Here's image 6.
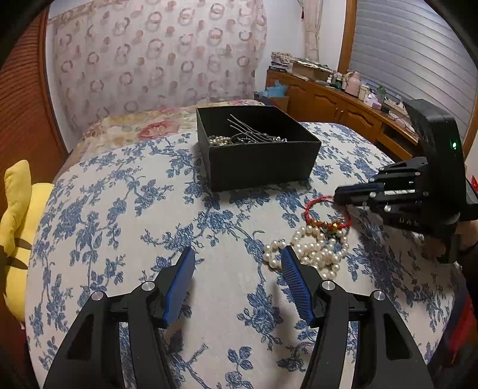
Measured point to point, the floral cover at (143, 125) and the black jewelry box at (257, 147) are 110.0 cm apart.
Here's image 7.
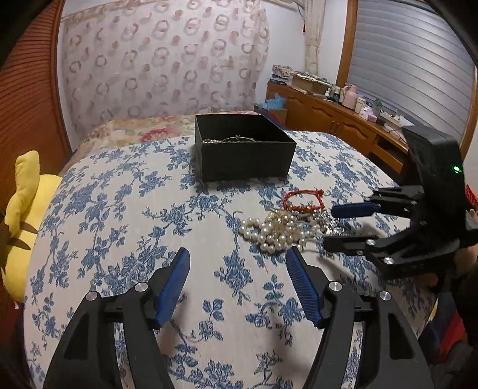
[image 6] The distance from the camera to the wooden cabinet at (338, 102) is 119.1 cm.
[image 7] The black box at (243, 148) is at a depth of 21.9 cm.
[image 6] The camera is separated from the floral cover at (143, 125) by 97.3 cm.
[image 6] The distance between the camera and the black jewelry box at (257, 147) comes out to 17.0 cm.
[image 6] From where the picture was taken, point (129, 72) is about 122.4 cm away.
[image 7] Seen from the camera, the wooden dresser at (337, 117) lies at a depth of 126.7 cm.
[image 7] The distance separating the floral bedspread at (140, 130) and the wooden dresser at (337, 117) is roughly 153.6 cm.
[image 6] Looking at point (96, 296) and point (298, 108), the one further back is point (298, 108).
